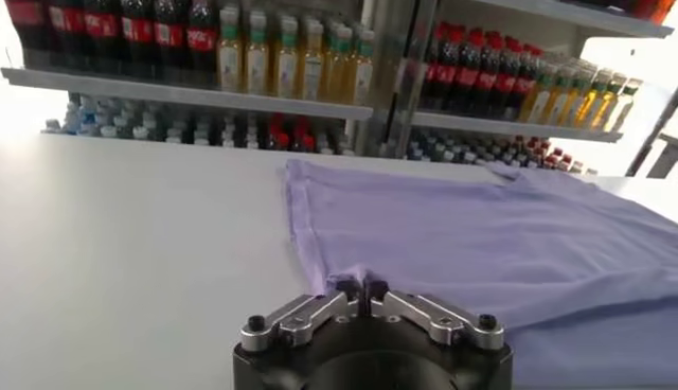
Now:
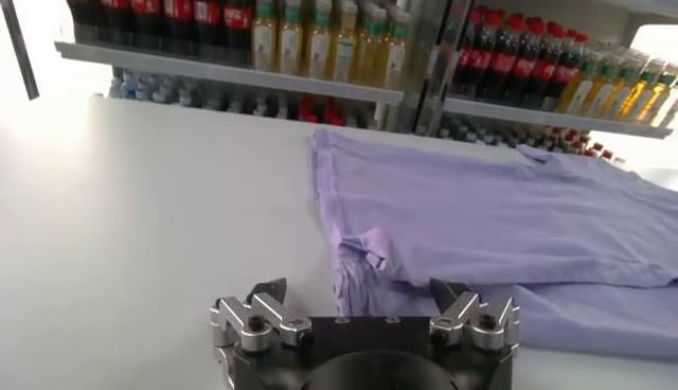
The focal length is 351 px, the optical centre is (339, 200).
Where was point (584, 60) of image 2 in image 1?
[540, 73]
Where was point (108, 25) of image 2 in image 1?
[61, 50]
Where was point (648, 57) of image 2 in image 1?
[597, 68]
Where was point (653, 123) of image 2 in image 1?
[605, 128]
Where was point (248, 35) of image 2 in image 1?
[213, 57]
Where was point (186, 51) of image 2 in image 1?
[149, 74]
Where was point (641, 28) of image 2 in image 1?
[588, 40]
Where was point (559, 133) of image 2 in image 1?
[522, 140]
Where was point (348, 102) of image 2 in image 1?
[317, 119]
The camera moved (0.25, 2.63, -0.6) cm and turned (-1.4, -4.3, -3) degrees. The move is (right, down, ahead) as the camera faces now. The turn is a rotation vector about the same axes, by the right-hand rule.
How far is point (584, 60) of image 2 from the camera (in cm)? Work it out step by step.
Same point in image 1: (540, 73)
Lens distortion: small
With the camera's turn undone = (540, 73) rotated by (1.4, 4.3, 3) degrees = (586, 69)
Parallax in y = 69 - 60 = 9 px, too small to triangulate
Estimated depth: about 105.6 cm
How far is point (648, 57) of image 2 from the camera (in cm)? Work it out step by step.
Same point in image 1: (597, 68)
Lens distortion: small
With the camera's turn undone = (597, 68) rotated by (1.4, 4.3, 3) degrees = (650, 65)
Parallax in y = 65 - 57 = 8 px, too small to triangulate
Estimated depth: about 112.8 cm
